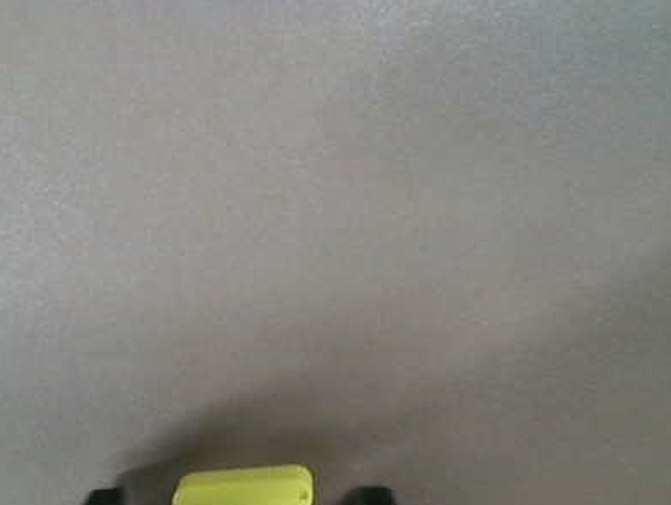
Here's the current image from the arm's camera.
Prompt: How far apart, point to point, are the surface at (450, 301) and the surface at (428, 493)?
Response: roughly 45 mm

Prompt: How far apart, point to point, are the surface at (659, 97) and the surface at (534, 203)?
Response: roughly 33 mm

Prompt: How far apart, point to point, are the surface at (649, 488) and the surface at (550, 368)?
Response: roughly 37 mm

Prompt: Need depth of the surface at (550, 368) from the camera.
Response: roughly 150 mm

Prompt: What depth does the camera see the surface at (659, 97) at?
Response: roughly 143 mm

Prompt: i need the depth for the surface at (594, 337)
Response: roughly 149 mm

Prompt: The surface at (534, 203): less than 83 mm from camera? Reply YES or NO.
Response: NO

